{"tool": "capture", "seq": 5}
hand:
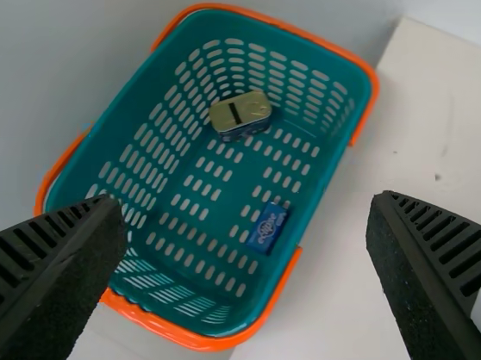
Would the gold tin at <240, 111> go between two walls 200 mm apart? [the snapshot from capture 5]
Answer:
Yes.
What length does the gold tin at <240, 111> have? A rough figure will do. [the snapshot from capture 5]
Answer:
Approximately 103 mm.
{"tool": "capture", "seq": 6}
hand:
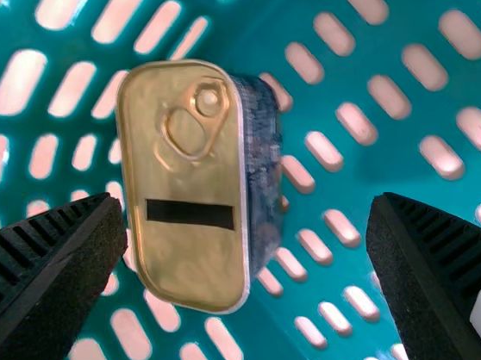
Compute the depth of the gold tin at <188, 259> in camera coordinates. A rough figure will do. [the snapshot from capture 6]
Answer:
Approximately 142 mm.
